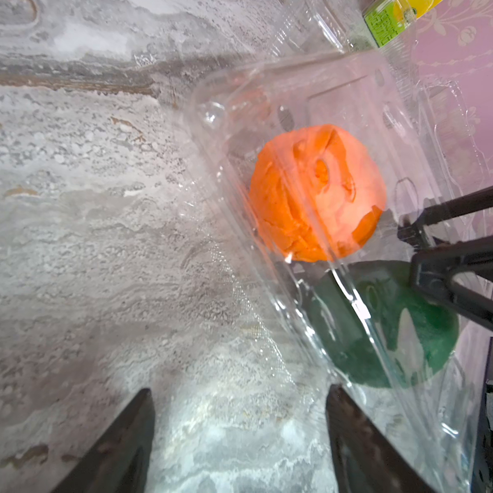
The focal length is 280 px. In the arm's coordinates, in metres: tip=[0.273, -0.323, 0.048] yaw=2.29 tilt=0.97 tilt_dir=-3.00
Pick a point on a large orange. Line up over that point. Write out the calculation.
Large orange: at (317, 175)
Going straight down, the gripper lands at: (191, 383)
Error right in the picture ≈ 0.033 m
Error up in the picture ≈ 0.084 m
Picture right, in the arm's axes = (cos(yaw), sin(yaw)) = (cos(2.29), sin(2.29)) = (-0.659, 0.752)
Picture up, in the arm's axes = (-sin(yaw), cos(yaw)) = (-0.752, -0.659)
Move = error right * picture right + error up * picture up = 0.033 * (-0.659, 0.752) + 0.084 * (-0.752, -0.659) = (-0.085, -0.031) m
Target = tip + move = (0.273, -0.323) + (-0.085, -0.031) = (0.188, -0.354) m
Length of the move = sqrt((-0.085)^2 + (-0.031)^2) = 0.090 m
Lined up before moving (within 0.02 m)? 0.090 >= 0.02, so no
